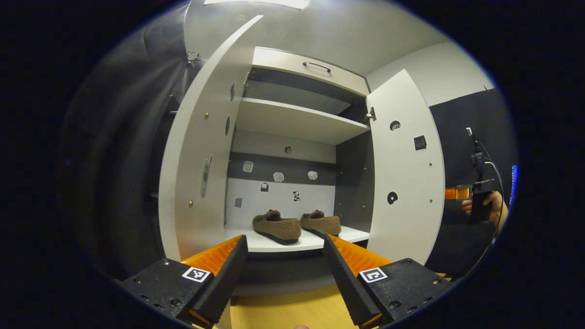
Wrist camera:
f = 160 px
How far from the camera would you say the surface at (182, 173) is (inches)? Format: JSON
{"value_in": 3.9}
Quick one: depth of the surface at (189, 204) (inches)? Format: JSON
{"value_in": 4.4}
What is the depth value of the surface at (386, 92) (inches)? Format: JSON
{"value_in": 17.2}
The surface at (371, 178) — depth (inches)? Format: JSON
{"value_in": 19.5}
Find the depth of the surface at (301, 118). (in inches) Format: JSON
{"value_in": 20.2}
distance from camera to the surface at (201, 217) (inches)? Format: JSON
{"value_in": 5.8}
What is the distance between the camera and the surface at (385, 247) (inches)? Format: JSON
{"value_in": 13.9}
Straight-line distance, the surface at (385, 247) to the surface at (301, 118) (inches)? Format: JSON
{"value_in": 22.0}
